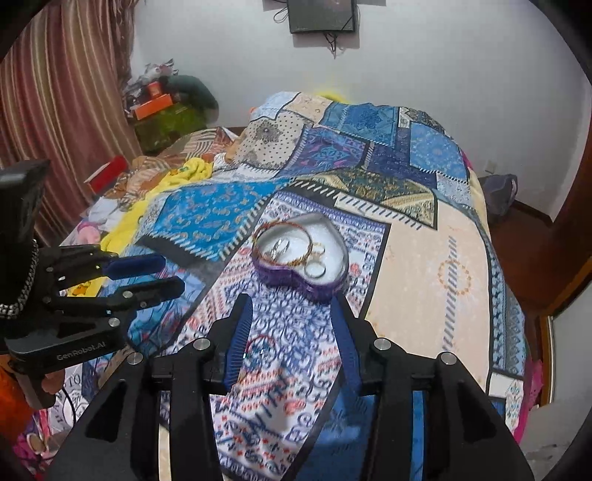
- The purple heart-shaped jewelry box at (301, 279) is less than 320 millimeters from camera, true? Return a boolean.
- true
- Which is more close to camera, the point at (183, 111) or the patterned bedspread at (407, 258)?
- the patterned bedspread at (407, 258)
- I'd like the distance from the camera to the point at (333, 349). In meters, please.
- ~0.181 meters
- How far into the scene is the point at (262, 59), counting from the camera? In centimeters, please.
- ~116.7 centimeters
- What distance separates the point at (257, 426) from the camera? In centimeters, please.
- ~13.4 centimeters
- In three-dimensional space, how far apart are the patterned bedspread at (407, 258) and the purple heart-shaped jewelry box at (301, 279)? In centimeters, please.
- ~14.3 centimeters
